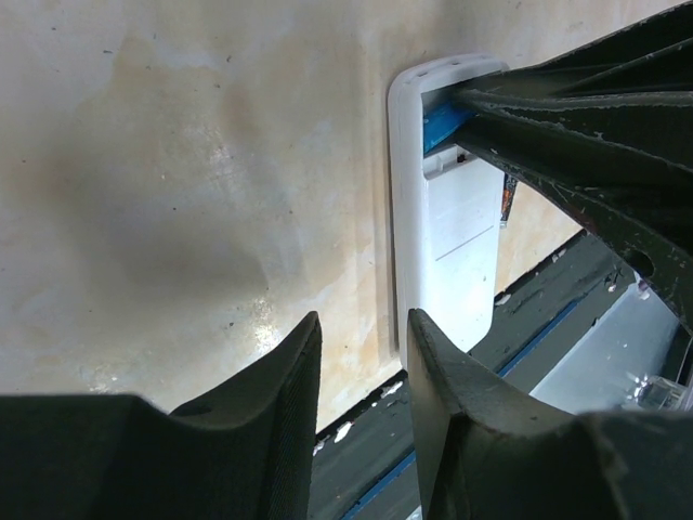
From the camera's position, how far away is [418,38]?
0.506ft

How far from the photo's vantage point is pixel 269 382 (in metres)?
0.09

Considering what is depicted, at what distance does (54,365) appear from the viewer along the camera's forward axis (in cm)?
11.8

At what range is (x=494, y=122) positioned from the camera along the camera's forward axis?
0.16 metres

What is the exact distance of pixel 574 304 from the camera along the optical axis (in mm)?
354

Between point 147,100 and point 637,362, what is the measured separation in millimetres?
697

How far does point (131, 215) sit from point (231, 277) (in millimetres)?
36

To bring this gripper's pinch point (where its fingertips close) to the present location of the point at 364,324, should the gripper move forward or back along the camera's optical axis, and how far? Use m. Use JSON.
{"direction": "forward", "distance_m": 0.047}

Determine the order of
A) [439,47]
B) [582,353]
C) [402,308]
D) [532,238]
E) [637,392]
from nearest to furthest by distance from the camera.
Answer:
[439,47], [402,308], [532,238], [582,353], [637,392]

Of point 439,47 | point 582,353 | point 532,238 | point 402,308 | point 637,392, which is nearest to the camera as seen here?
point 439,47

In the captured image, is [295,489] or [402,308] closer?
[295,489]

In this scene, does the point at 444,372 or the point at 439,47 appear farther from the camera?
the point at 439,47

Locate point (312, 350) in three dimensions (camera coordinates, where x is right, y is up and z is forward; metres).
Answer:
(-0.008, -0.022, 0.115)

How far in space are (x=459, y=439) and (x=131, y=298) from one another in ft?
0.31

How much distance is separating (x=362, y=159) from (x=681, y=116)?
0.09m

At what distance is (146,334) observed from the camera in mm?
131

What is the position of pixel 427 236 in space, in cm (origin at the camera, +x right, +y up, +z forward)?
(3.0, 0.9, 17.2)

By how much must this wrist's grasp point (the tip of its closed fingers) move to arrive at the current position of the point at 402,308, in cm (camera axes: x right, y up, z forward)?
(1.7, -0.1, 4.4)

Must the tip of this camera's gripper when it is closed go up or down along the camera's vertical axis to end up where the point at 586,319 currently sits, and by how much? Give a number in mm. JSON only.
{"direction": "down", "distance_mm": 30}

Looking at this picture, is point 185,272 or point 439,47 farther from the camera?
point 439,47

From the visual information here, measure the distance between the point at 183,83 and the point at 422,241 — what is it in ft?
0.32

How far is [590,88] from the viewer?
0.438 feet

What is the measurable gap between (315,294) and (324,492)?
0.359 feet

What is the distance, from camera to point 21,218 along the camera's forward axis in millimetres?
101

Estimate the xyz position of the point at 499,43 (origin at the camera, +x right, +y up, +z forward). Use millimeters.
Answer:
(61, 86, 183)

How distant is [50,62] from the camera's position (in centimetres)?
9.4

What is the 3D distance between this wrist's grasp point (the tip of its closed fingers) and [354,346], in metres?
0.05
